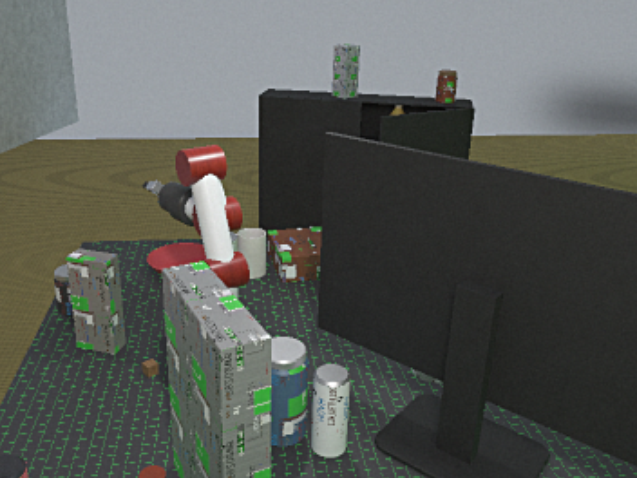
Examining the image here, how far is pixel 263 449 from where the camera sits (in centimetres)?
70.2

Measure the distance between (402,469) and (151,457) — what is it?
369 millimetres

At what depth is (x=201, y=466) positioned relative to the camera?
0.766 metres

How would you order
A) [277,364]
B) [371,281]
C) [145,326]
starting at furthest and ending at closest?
[145,326], [371,281], [277,364]

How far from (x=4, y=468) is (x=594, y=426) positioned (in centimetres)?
71.9

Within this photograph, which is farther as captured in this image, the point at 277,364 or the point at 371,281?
the point at 371,281

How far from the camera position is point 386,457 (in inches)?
37.31

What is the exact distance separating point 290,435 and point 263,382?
311 mm

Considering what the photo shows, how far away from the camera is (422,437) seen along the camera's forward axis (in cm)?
97.8

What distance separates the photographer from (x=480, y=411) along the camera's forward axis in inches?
35.53

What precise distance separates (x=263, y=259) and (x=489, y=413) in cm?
62.8

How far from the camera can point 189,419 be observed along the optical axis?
785 mm

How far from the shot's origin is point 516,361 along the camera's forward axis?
2.832 feet

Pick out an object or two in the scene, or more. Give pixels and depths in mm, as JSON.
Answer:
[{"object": "mug", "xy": [254, 250], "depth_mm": 1442}, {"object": "box", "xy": [96, 301], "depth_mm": 1120}]

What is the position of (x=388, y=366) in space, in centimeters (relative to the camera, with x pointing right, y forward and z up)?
(12.6, 116.4, -23.5)

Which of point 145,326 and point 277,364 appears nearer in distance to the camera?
point 277,364

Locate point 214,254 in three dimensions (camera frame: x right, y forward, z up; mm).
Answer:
(-175, 1040, -27)

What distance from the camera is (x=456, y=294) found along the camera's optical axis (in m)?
0.857
